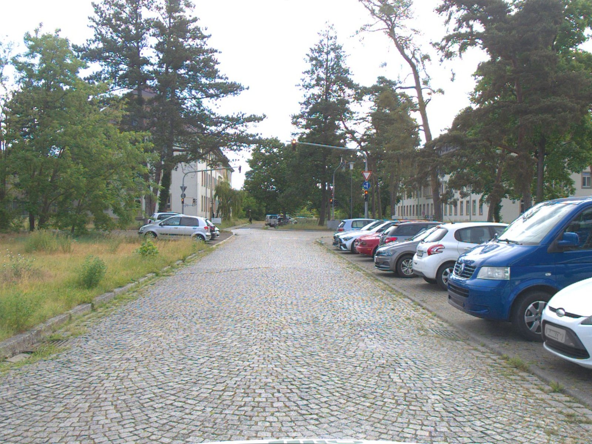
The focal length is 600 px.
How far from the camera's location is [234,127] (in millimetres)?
51397

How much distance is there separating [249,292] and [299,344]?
181 inches

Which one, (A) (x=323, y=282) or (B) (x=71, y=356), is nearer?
(B) (x=71, y=356)

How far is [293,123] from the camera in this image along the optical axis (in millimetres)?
73067

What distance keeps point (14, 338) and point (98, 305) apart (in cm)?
312

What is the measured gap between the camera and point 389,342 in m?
7.70

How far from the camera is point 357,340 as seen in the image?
25.4 ft

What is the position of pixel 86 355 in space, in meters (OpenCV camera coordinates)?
(-2.38, 1.45, 6.74)

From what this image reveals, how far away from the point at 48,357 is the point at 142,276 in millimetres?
7992

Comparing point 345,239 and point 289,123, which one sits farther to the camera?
point 289,123

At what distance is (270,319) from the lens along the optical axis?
29.4 ft

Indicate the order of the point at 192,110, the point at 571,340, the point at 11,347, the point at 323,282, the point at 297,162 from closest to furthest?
1. the point at 571,340
2. the point at 11,347
3. the point at 323,282
4. the point at 192,110
5. the point at 297,162

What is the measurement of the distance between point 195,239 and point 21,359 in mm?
21386

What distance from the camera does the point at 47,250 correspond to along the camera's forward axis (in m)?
21.0

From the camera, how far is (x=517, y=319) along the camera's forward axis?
27.2 feet

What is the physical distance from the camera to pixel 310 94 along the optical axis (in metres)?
72.8

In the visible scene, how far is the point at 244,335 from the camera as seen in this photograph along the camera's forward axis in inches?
306

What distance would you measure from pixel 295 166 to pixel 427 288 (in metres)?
62.0

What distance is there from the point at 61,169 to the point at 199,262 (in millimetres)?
11605

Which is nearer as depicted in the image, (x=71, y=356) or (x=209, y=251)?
(x=71, y=356)

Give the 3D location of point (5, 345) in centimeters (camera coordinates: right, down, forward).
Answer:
(-340, 138, 694)

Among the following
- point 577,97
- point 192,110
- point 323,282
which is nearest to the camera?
point 323,282

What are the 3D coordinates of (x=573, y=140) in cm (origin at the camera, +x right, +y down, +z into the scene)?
(1885, -528, 4098)
